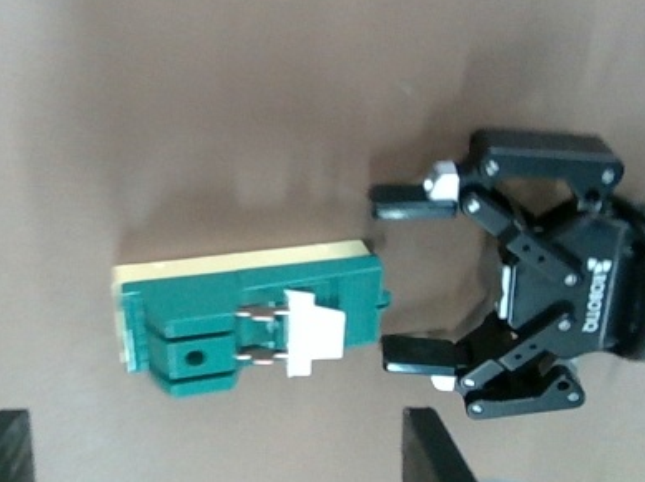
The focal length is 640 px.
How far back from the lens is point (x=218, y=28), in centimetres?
~25.0 cm
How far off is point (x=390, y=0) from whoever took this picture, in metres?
~0.267 m
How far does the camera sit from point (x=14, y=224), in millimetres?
~262 mm
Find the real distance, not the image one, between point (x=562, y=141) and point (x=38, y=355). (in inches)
~10.0 in
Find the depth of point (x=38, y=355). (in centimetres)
~29.5 cm
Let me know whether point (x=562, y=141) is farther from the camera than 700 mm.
no
